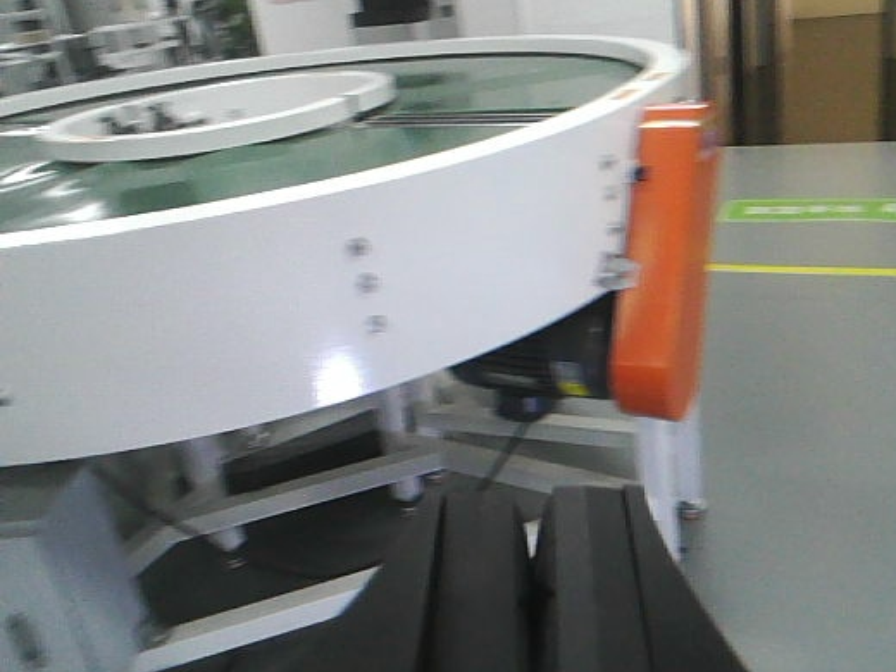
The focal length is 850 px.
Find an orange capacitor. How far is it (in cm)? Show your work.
Position in the image: (660, 312)
Edges: (650, 416), (679, 103)
Size in the image = √((679 - 650)² + (416 - 103)²) = 314 px
Physical size ≈ 42.0 cm
Depth = focal length · physical size / size in the image = 850 · 42.0 / 314 = 113.7 cm
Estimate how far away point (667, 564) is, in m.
0.10
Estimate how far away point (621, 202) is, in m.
1.12
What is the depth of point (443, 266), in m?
0.93
